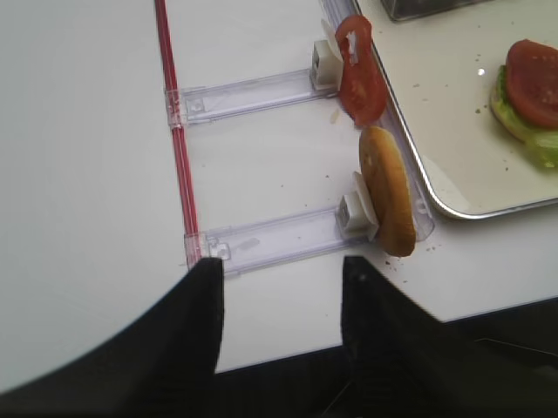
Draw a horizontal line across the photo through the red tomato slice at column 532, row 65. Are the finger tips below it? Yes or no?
Yes.
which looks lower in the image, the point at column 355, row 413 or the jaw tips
The point at column 355, row 413.
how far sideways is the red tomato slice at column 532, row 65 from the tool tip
20.4 centimeters to the right.
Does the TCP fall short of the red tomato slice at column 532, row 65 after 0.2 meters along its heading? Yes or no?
Yes.
